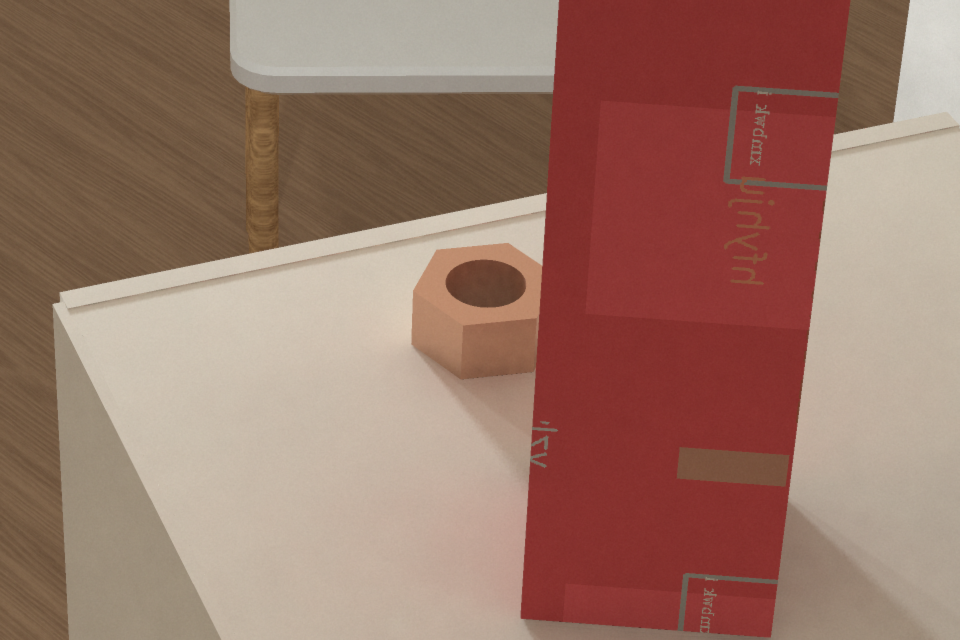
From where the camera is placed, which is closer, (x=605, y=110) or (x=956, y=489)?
(x=605, y=110)

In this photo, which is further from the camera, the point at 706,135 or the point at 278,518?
the point at 278,518

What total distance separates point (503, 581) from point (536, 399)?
0.258 ft

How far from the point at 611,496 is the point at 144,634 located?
0.177 meters

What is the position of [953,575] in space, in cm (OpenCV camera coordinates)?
(13.2, 7.1, 91.3)

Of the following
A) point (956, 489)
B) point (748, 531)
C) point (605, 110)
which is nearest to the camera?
point (605, 110)

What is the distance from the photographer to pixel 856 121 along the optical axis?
376.9cm

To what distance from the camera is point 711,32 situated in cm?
77.5

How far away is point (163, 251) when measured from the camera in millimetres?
3514

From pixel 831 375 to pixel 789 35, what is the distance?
0.228 m

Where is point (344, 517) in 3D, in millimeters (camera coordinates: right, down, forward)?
(-38, 56, 923)

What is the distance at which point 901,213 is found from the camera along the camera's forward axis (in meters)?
1.053

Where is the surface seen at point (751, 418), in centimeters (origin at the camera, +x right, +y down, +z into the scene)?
(7.0, 2.5, 84.4)

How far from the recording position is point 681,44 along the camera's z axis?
0.778 metres

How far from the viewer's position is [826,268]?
102.7 centimetres

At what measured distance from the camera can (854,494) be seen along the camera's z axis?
0.940 meters

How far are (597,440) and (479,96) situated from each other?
294.3 cm

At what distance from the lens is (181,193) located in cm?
360.2

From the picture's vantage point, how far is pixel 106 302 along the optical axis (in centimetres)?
99.9

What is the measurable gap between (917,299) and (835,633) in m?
0.159

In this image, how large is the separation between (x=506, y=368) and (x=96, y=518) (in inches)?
5.32

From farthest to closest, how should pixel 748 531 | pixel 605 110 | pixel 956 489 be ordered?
pixel 956 489 → pixel 748 531 → pixel 605 110
